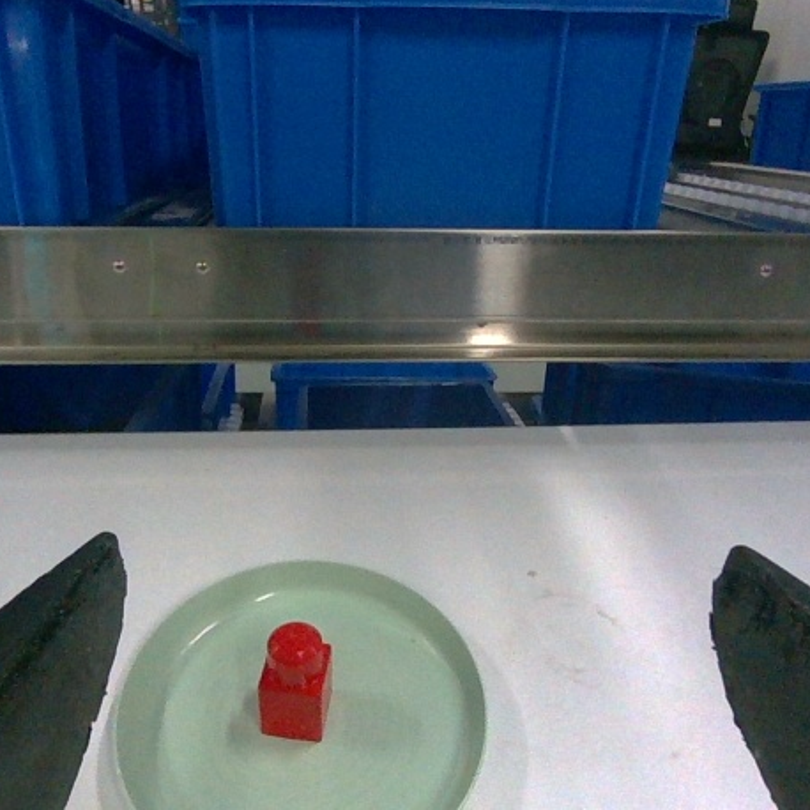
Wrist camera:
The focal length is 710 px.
Query: Give me the width of the red block, please. (in mm) Tell me briefly.
Result: To grasp the red block, the gripper must open about 32 mm.
Query: What's the camera's distance to the red block? (in mm) Tell me briefly.
Result: Seen from the camera, the red block lies at a depth of 327 mm.
